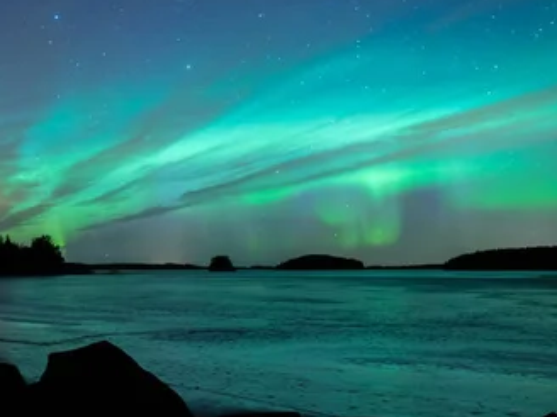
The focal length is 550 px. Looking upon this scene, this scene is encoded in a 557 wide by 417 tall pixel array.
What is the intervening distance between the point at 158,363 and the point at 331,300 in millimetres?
41493

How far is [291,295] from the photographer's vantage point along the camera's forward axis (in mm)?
70643

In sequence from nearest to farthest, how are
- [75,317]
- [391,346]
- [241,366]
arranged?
[241,366] < [391,346] < [75,317]

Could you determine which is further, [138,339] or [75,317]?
[75,317]

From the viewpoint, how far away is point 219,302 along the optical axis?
2182 inches

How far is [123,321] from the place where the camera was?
34.3 metres

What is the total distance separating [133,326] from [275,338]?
32.1 ft

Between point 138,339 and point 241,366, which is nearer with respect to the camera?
point 241,366

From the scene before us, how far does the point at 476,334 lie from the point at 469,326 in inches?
173

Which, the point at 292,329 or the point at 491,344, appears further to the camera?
the point at 292,329

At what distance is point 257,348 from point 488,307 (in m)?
31.2

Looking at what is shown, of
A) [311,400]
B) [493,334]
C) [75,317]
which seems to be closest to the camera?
[311,400]

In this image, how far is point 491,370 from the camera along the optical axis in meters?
18.3

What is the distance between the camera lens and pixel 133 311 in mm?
43111

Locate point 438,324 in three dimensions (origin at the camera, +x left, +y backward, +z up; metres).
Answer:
(-9.33, -33.83, -6.89)

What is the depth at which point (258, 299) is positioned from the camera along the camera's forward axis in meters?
63.4

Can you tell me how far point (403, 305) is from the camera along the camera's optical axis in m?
50.3

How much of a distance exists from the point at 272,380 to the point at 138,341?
10747mm

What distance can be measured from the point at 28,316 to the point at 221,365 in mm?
23023

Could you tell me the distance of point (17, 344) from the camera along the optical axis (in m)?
22.0

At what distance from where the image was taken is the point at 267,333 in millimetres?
28430

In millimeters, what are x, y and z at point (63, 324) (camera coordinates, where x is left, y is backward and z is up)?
(12553, -30864, -6820)

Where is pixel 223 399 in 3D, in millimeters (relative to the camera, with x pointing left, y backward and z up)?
(1331, -13020, -4564)
